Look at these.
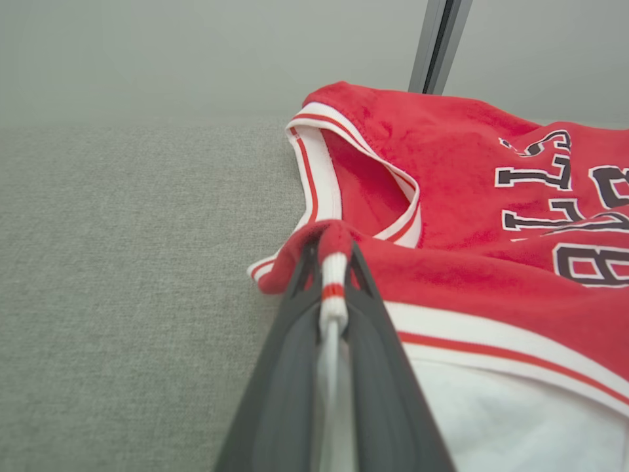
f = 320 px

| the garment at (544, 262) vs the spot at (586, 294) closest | spot at (586, 294) |
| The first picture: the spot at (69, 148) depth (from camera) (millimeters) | 277 |
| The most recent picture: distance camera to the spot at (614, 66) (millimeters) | 527 |
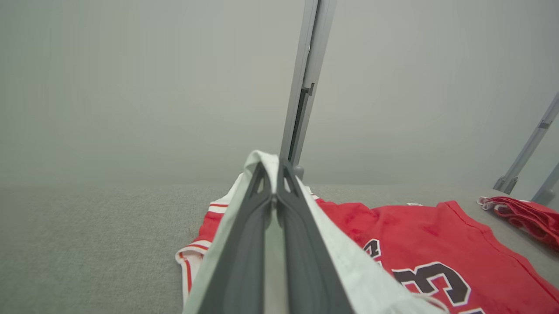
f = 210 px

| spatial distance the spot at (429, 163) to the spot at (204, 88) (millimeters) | 840 |
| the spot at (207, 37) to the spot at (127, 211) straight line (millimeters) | 400 |
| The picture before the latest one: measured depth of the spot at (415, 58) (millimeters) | 523 |
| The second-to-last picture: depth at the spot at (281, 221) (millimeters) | 202 |
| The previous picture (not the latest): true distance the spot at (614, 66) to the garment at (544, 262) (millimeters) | 665 |
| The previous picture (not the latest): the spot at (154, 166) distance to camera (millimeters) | 249 |
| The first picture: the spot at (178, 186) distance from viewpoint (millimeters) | 231 |
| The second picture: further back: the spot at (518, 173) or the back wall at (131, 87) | spot at (518, 173) |
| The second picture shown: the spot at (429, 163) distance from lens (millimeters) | 812 |
